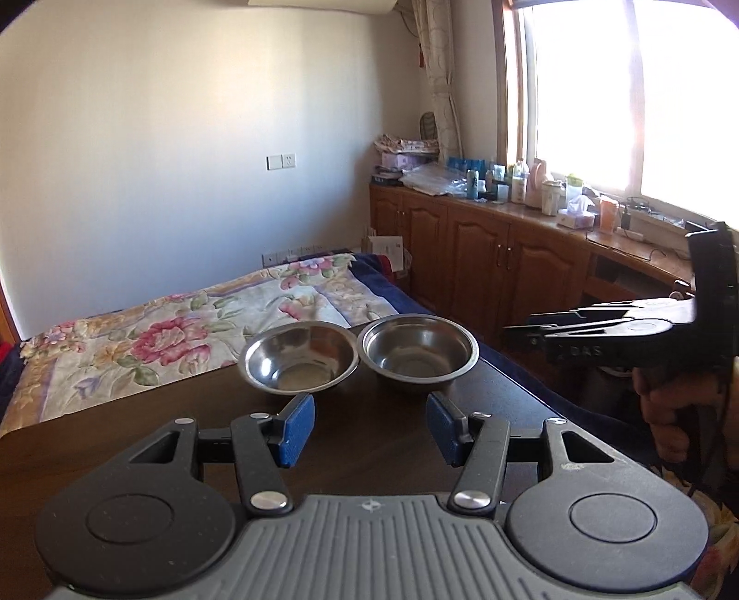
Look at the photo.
**what depth is the dark worktop at (138, 429) at**
0.9ft.

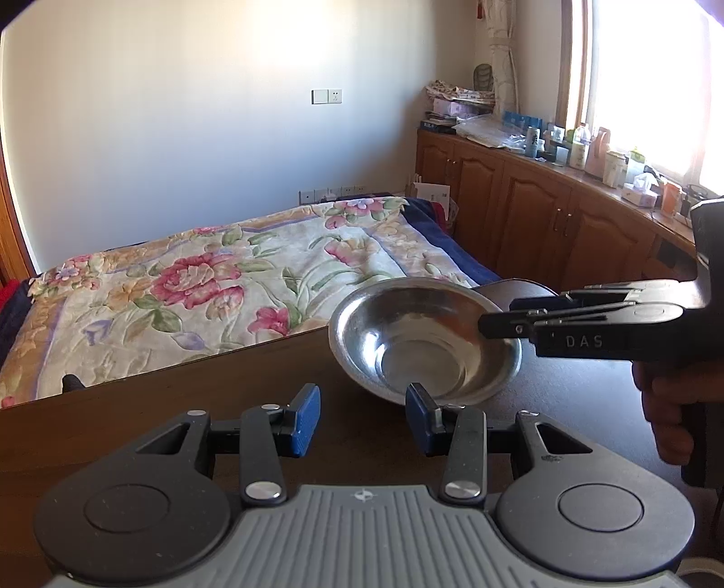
**what depth is the single steel bowl at (426, 344) at**
0.8ft.

